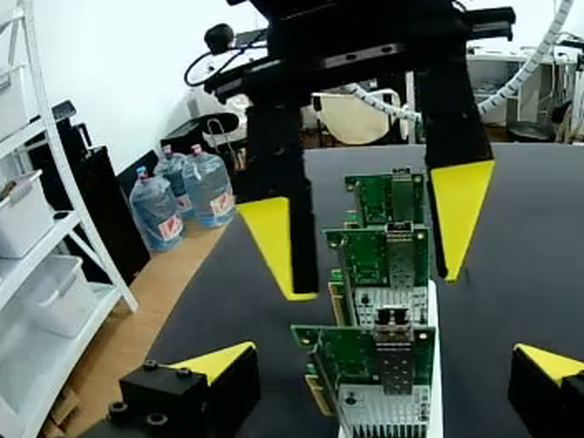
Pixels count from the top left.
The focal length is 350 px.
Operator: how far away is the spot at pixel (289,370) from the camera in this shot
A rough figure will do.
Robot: Maybe 31 centimeters.
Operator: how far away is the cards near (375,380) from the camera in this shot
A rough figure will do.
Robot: Maybe 16 centimeters.
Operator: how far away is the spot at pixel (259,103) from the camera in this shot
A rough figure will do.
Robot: Maybe 15 centimeters.
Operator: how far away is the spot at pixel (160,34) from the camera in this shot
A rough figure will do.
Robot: Maybe 231 centimeters.
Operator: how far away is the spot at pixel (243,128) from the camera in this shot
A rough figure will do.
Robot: Maybe 220 centimeters.
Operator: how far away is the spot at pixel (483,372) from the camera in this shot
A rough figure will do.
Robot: Maybe 25 centimeters.
